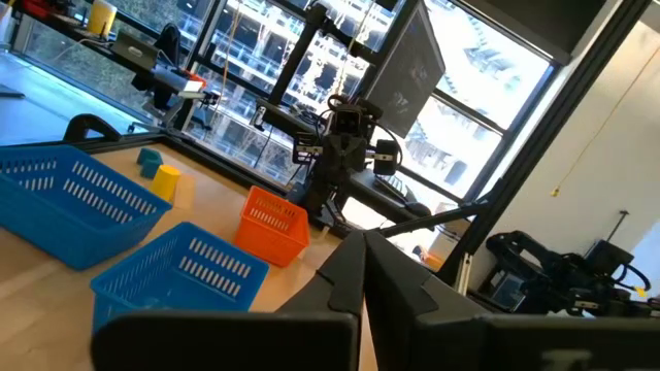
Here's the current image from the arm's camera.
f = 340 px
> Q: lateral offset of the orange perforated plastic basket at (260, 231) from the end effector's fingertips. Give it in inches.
For the orange perforated plastic basket at (260, 231): 4.6in left.
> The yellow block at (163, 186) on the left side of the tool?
Yes
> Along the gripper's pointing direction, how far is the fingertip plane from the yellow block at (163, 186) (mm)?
The yellow block at (163, 186): 354mm.
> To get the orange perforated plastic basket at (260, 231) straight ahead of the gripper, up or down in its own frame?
To aim directly at the orange perforated plastic basket at (260, 231), the end effector must shift, in its own frame, down.
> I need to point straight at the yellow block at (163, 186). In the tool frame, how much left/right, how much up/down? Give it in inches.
The alignment correction needed for the yellow block at (163, 186) in the end effector's frame is 10.1in left and 4.1in down.
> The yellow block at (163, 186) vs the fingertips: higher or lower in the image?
In the image, the yellow block at (163, 186) appears higher than the fingertips.
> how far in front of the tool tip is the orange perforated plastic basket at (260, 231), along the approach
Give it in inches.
13.5in ahead.
